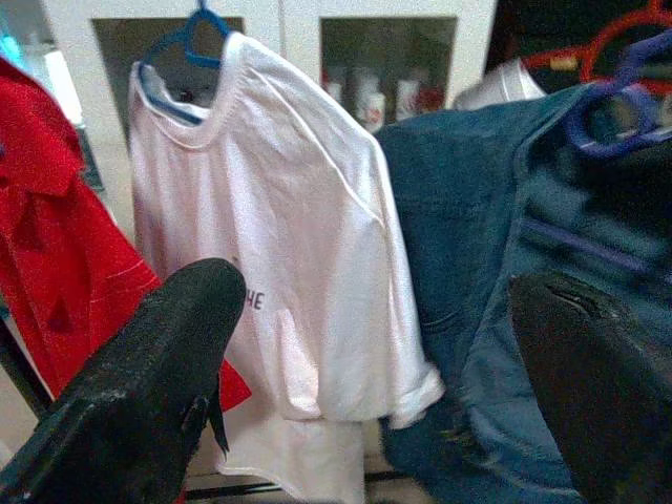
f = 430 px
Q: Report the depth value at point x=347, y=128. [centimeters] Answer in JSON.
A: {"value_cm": 26.0}
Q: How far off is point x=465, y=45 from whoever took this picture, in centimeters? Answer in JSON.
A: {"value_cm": 71.1}
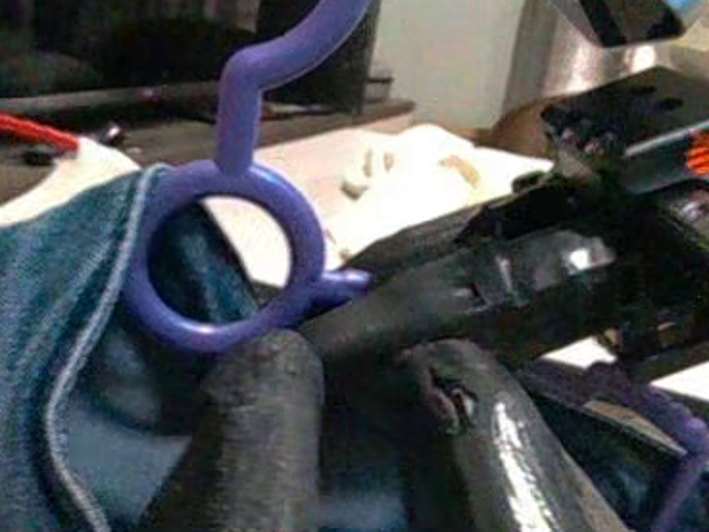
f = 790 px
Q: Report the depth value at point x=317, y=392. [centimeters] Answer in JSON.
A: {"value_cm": 8.8}
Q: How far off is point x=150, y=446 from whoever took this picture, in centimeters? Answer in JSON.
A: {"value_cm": 14.1}
